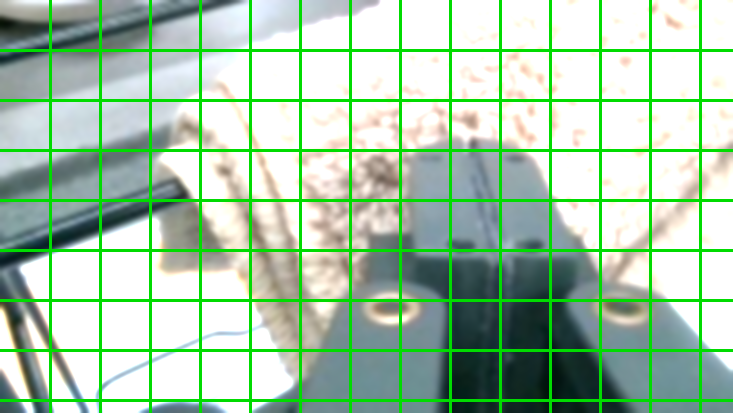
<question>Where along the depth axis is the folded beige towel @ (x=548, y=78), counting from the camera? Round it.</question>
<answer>Approx. 0.14m.</answer>
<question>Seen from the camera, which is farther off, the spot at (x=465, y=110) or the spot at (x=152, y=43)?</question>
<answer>The spot at (x=152, y=43).</answer>
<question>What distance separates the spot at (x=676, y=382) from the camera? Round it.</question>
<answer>Approx. 0.06m.</answer>
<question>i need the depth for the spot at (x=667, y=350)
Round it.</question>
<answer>Approx. 0.06m.</answer>
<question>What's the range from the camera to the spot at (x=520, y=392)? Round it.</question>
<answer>Approx. 0.08m.</answer>
